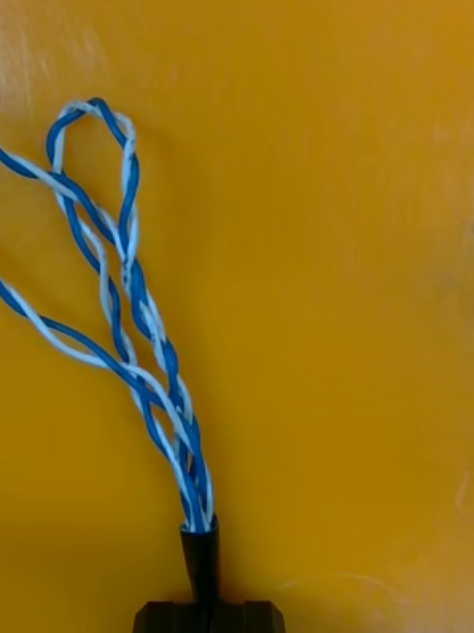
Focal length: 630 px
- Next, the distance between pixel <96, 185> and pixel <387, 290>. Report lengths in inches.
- It comes to 2 inches.
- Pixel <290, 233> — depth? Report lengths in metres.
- Around 0.09 metres.
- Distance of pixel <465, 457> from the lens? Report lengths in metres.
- Close to 0.10 metres.
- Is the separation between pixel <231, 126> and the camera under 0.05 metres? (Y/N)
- N.
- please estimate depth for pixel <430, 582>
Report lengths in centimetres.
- 10 centimetres, roughly.
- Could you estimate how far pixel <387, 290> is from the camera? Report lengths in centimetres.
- Close to 9 centimetres.
